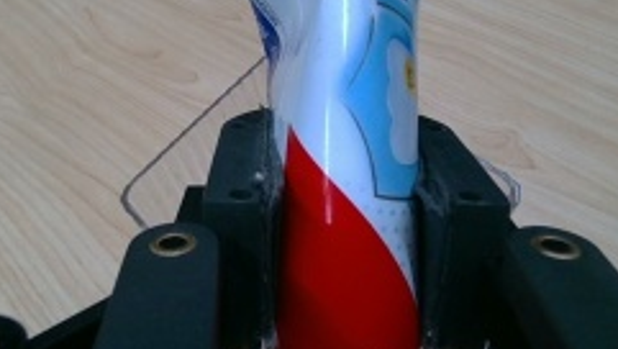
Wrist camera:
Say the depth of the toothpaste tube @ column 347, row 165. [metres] Its depth is about 0.080 m.
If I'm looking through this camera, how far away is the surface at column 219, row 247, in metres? Around 0.072 m.
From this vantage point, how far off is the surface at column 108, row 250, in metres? Close to 0.311 m.
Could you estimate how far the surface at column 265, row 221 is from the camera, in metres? It's roughly 0.078 m from the lens.
